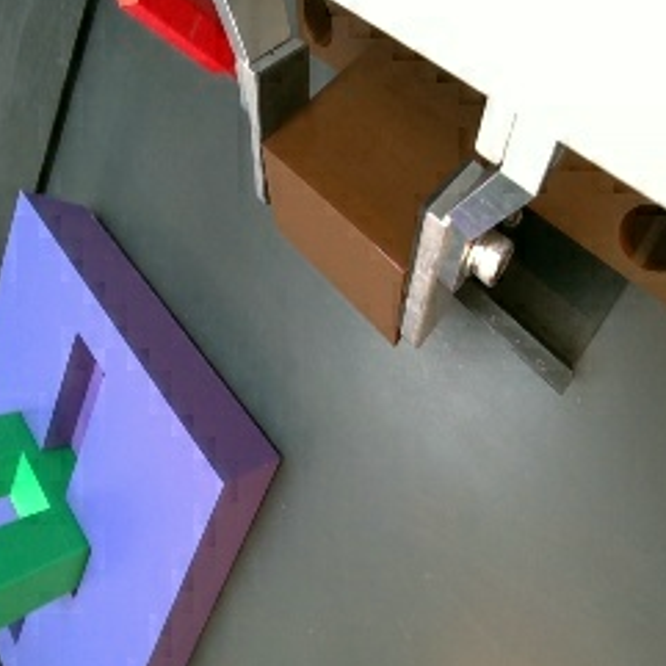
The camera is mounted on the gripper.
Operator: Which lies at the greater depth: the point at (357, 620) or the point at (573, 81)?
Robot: The point at (357, 620) is the farther one.
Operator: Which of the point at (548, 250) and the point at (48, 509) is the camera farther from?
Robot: the point at (48, 509)
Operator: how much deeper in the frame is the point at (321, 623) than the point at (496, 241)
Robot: About 13.3 centimeters further away.
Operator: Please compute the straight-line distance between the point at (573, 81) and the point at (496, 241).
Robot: It's about 5.1 centimeters.
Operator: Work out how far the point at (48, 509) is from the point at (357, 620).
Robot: That's roughly 19.5 centimeters.
